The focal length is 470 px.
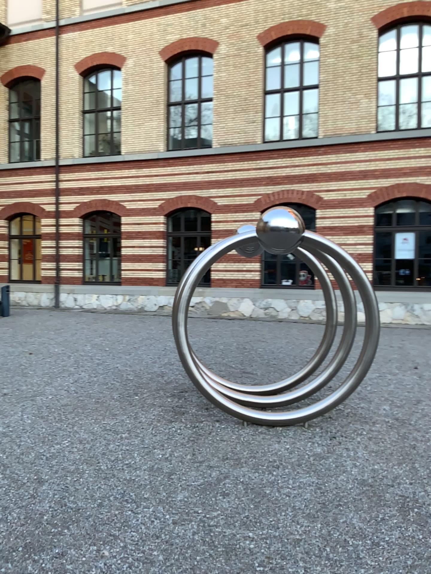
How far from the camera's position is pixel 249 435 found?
442 centimetres

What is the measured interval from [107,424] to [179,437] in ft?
2.55

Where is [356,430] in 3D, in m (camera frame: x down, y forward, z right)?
(1.43, 4.52, 1.35)

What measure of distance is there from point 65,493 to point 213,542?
3.77 ft

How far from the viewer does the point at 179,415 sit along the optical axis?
4.93 m

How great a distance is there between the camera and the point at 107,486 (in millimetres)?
3355

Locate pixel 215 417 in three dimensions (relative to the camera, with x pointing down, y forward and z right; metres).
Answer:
(1.41, 4.89, 0.01)

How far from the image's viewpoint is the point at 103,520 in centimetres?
292

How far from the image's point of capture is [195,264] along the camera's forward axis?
4859mm

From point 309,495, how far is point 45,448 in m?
2.22

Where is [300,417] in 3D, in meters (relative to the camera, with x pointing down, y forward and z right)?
(1.38, 4.79, 0.87)

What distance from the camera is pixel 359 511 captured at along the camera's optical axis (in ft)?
10.1

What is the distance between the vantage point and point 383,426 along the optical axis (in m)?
4.61

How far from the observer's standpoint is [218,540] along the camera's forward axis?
2.74 m

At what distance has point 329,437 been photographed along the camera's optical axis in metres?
4.36
